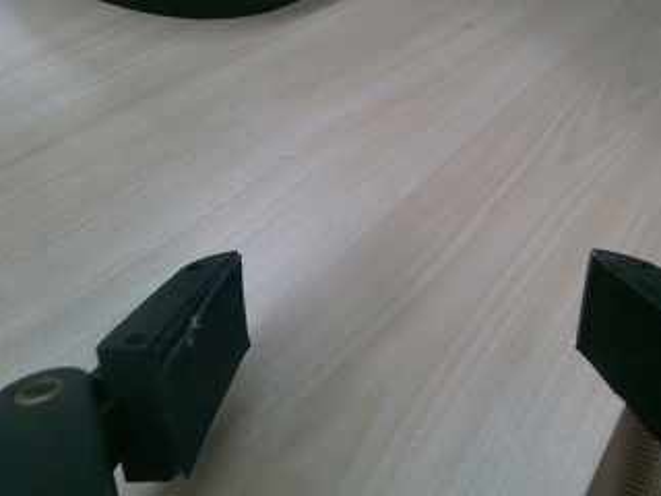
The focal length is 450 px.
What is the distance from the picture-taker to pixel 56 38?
156 millimetres

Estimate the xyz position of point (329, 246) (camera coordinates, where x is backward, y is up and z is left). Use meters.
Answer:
(-0.149, 0.000, 0.000)

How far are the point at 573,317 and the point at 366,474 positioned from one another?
96 millimetres

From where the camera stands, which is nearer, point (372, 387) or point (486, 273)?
point (372, 387)

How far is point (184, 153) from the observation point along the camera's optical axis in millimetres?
150

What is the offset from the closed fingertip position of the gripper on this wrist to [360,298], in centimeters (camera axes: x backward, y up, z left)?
(-3.2, -0.9, 1.0)

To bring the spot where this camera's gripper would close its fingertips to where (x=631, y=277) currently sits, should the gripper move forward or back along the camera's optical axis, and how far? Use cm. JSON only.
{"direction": "back", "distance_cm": 3.6}

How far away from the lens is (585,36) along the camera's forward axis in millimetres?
242

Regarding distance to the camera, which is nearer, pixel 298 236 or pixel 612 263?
pixel 612 263

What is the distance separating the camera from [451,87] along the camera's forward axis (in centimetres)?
19.5

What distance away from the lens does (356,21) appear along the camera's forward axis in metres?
0.20

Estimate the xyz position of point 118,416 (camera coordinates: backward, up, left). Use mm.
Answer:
(-68, -25, 31)

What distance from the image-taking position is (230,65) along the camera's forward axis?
0.558ft

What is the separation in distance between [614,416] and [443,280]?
0.08 m

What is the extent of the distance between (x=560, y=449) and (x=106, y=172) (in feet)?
0.55

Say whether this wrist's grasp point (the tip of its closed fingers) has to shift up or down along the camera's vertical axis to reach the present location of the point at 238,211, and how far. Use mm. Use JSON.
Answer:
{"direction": "up", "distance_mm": 19}

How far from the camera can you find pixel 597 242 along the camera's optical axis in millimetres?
179

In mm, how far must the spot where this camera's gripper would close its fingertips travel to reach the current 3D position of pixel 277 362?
46

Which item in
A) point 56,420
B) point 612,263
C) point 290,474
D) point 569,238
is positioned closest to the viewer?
point 56,420

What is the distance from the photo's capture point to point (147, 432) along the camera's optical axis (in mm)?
70

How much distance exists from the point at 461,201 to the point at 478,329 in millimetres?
50

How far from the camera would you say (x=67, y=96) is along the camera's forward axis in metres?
0.15

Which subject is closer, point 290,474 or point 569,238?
point 290,474

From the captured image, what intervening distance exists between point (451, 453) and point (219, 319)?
0.09 meters

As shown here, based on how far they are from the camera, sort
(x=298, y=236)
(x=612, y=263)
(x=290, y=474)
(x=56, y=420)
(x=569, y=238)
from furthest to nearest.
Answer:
(x=569, y=238), (x=298, y=236), (x=290, y=474), (x=612, y=263), (x=56, y=420)

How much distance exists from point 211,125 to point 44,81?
51 millimetres

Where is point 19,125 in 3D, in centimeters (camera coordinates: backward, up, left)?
(-14.1, 3.7, 9.2)
